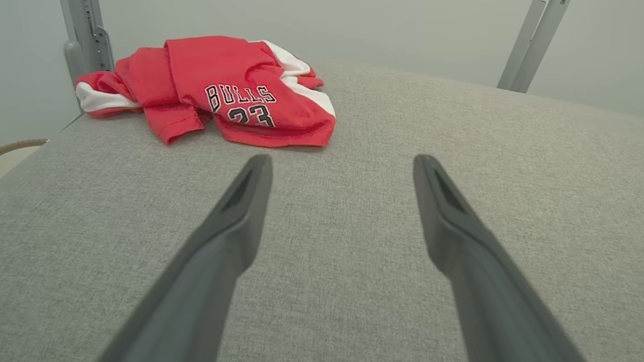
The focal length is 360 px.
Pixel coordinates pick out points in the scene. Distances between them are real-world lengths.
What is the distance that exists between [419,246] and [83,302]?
0.689 feet

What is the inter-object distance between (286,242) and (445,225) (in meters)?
0.176

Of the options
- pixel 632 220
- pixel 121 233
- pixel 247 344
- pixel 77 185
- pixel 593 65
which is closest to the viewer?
pixel 247 344

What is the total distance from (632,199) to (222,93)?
38.6cm

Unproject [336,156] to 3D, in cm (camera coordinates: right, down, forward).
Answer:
(1.3, -2.2, 31.2)

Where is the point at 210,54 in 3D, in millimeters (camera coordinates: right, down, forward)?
(-111, -126, 345)

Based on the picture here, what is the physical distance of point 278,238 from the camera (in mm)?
246

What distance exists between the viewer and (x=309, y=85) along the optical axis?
1.253ft

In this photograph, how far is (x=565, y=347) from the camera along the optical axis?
5.7 cm

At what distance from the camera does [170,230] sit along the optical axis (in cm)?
24.3

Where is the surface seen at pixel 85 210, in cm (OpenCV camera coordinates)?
(-16.4, 2.0, 24.8)

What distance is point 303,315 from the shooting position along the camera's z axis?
0.215 meters

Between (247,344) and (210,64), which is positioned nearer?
(247,344)

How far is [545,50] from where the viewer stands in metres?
0.750

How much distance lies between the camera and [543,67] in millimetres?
775

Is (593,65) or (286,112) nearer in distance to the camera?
(286,112)

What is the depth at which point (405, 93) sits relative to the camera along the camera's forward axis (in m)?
0.432

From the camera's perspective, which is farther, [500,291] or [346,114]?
[346,114]

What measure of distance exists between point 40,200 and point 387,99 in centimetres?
33.9

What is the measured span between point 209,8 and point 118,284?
74.7 cm

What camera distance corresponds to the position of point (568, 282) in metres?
0.243

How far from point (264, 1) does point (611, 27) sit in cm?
75.9

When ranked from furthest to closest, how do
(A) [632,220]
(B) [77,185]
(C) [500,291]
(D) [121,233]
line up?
(A) [632,220] > (B) [77,185] > (D) [121,233] > (C) [500,291]
